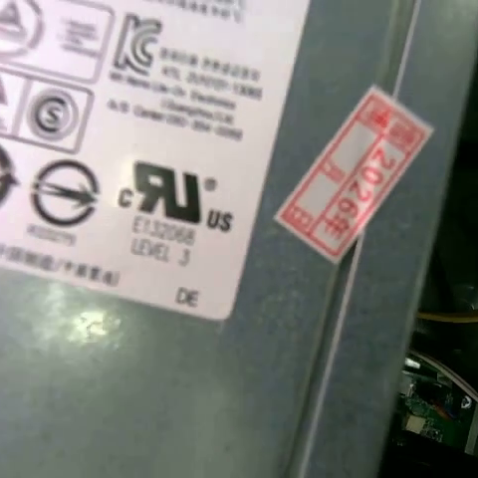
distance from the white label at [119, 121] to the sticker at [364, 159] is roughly 0.02 metres
